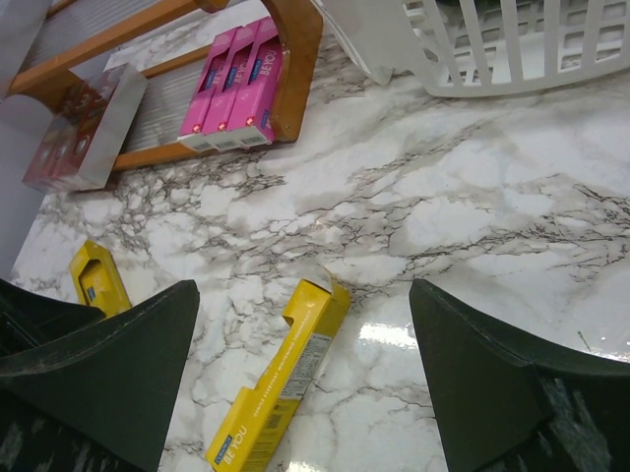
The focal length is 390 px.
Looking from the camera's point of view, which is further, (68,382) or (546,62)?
(546,62)

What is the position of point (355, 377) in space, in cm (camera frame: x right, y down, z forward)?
(2.9, 10.6, 29.4)

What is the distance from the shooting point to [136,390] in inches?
3.90

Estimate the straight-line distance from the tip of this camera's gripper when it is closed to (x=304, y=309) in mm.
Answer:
149

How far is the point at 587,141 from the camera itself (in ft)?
0.895

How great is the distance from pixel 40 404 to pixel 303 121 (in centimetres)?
39.5

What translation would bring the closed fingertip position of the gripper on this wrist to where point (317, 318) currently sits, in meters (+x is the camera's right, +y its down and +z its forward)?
(0.006, 0.039, 0.137)

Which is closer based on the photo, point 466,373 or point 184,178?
point 466,373

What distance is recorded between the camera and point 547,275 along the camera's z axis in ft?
0.834

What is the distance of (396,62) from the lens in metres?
0.317

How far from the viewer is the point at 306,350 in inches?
11.31

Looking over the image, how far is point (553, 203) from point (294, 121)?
26.0 cm

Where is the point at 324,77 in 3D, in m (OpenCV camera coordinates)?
(0.008, -0.182, 0.436)

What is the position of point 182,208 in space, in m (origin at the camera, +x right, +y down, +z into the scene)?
(-0.167, -0.036, 0.477)

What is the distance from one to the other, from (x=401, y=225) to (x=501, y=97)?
5.33 inches

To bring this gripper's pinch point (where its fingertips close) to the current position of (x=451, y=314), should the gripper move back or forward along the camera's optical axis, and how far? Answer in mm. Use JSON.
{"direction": "back", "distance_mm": 44}

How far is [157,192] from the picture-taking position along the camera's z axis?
52.0 centimetres

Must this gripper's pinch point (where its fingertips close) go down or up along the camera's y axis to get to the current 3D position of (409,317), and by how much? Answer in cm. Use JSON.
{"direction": "down", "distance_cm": 4.0}

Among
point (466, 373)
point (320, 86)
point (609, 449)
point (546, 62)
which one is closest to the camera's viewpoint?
point (609, 449)

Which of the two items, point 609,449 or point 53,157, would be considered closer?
point 609,449

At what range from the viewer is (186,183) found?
0.493 metres

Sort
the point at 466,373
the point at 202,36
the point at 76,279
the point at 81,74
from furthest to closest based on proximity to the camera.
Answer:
the point at 81,74 → the point at 202,36 → the point at 76,279 → the point at 466,373

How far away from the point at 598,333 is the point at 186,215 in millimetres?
415

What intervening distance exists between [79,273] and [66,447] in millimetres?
493

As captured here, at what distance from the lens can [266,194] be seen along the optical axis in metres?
0.414

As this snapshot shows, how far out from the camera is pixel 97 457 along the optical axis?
8.2 centimetres

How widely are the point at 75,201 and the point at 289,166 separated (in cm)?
43.0
